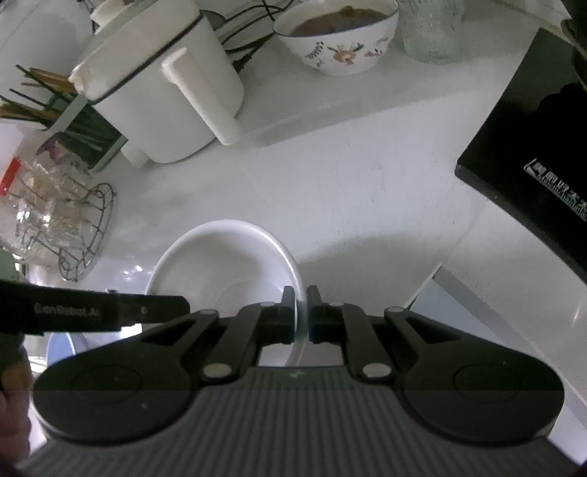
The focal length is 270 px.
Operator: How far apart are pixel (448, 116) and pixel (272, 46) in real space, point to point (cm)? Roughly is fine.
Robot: 32 cm
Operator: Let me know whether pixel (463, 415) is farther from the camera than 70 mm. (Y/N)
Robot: N
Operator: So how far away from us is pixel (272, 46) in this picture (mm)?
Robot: 383 mm
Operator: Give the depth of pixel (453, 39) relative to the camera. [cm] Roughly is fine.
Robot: 23 cm
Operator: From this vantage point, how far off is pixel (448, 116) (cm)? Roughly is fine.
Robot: 22 cm
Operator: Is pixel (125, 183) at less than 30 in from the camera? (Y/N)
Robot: Y
